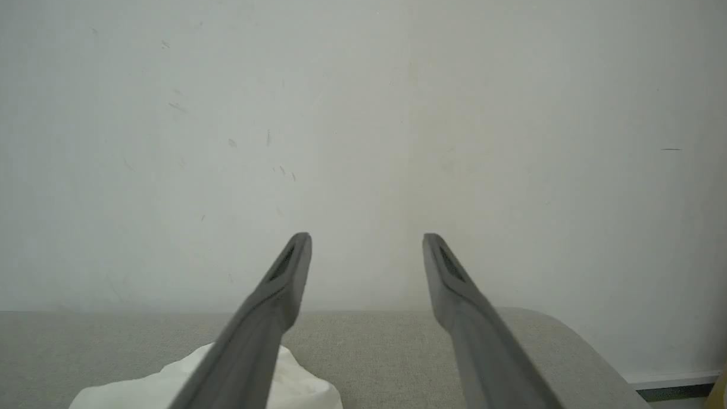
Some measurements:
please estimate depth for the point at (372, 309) Approximately 57 centimetres
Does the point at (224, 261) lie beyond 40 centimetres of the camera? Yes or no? Yes
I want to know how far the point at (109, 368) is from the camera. Approximately 33 centimetres
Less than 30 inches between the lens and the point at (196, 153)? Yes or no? Yes
